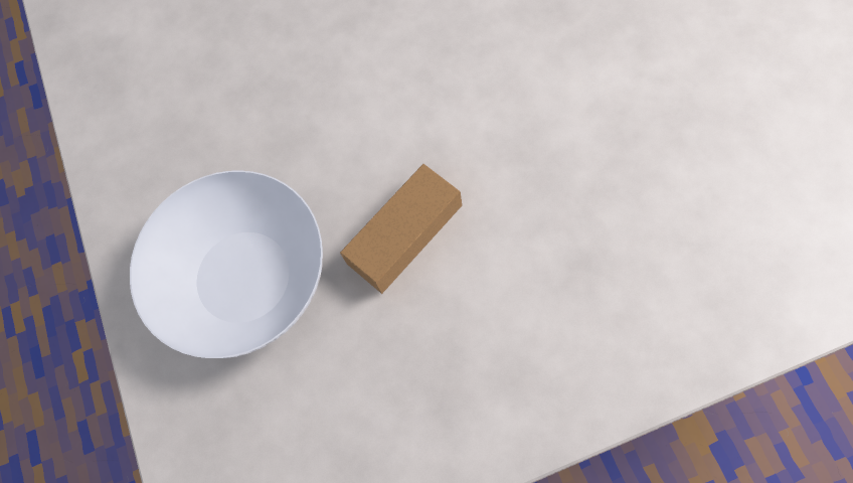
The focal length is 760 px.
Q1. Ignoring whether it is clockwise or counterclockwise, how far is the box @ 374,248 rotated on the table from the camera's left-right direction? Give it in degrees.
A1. about 48 deg

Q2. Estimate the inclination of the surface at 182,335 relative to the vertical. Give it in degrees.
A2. about 41 deg

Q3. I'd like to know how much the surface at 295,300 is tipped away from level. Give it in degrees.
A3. about 40 deg

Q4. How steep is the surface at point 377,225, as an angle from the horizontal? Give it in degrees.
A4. about 0 deg

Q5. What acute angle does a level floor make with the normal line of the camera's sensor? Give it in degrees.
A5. about 69 deg

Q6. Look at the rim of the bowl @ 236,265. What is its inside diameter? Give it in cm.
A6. about 16 cm

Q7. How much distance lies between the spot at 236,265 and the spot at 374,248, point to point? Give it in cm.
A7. about 13 cm

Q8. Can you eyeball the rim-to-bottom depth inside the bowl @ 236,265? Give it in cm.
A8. about 5 cm

